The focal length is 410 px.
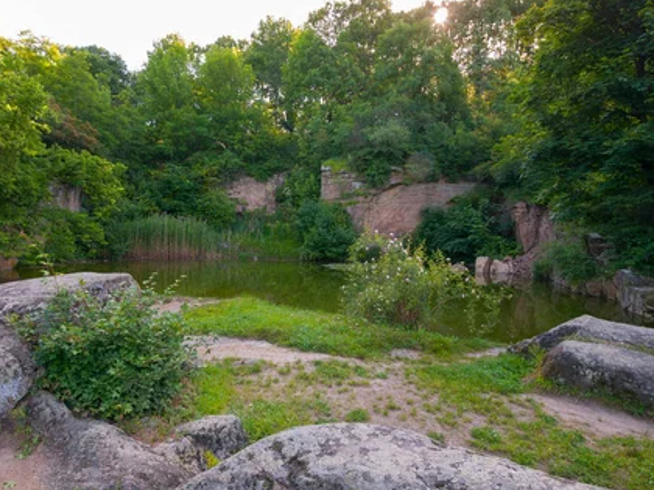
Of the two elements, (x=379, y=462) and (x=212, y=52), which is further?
(x=212, y=52)

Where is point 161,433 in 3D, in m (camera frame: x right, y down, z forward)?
(-1.36, 1.54, 3.25)

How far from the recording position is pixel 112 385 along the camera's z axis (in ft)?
10.9

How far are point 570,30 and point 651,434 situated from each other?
10.5 metres

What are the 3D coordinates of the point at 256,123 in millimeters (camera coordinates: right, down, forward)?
(-5373, -9003, 30863)

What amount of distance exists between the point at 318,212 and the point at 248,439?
73.8 ft

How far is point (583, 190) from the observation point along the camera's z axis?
12229 mm

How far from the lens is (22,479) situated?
98.1 inches

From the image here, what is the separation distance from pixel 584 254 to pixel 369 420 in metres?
12.8

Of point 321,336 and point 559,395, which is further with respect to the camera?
point 321,336

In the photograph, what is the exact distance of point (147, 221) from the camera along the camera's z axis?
2219 centimetres

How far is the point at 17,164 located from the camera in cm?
911

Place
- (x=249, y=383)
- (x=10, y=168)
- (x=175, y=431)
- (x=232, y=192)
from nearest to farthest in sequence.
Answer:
1. (x=175, y=431)
2. (x=249, y=383)
3. (x=10, y=168)
4. (x=232, y=192)

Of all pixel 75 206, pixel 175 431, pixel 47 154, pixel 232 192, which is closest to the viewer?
pixel 175 431

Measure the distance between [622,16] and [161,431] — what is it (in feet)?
43.4

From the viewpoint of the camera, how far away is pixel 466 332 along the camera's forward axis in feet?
30.2

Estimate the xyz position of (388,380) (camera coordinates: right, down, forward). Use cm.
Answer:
(79, 178, 546)

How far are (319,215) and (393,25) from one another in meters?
14.9

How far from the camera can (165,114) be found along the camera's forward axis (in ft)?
94.1

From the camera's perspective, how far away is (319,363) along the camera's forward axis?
19.0 ft

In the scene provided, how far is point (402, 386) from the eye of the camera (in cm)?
527

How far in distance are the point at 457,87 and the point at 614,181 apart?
1720 centimetres

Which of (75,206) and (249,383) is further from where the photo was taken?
(75,206)
